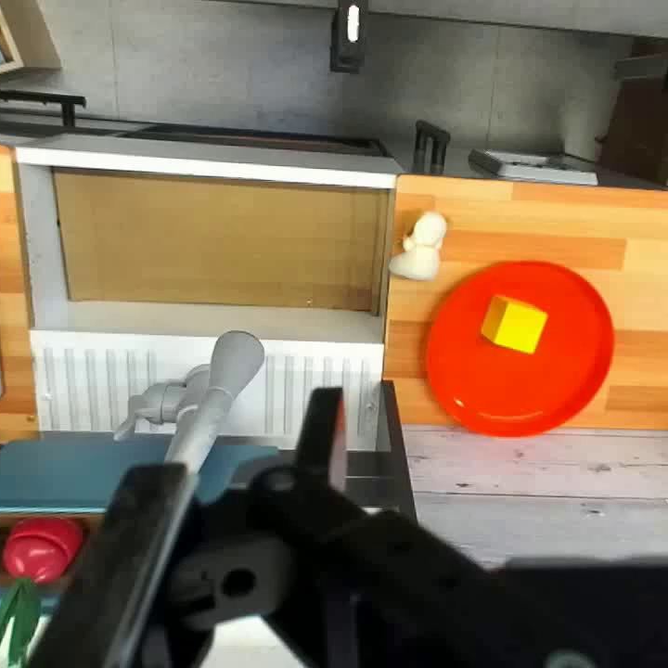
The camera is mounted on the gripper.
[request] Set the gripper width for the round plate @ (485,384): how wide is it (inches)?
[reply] roughly 7.5 in
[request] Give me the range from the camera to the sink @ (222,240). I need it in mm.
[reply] roughly 710 mm
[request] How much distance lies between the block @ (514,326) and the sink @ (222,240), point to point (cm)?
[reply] roughly 31.5 cm
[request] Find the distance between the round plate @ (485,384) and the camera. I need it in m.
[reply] roughly 0.698 m
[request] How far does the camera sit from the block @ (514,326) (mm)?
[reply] roughly 655 mm
